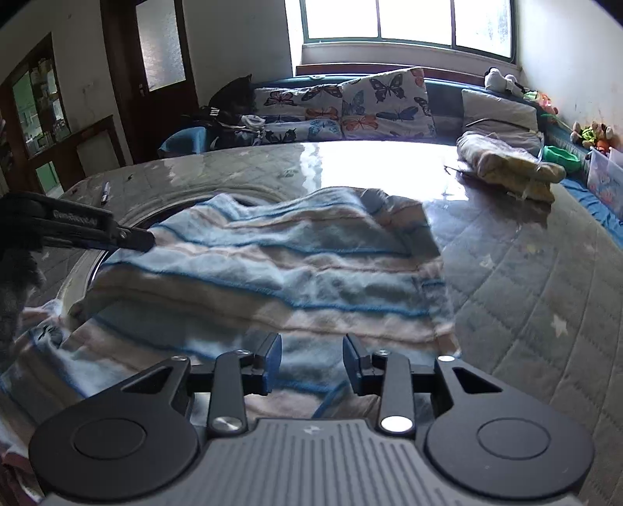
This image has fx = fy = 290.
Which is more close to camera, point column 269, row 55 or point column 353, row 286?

Point column 353, row 286.

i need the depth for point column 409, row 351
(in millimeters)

Roughly 178 mm.

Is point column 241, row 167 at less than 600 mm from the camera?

Yes.

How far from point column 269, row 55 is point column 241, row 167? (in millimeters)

Roughly 1788 mm.

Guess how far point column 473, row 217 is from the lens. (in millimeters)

Roughly 300 mm.

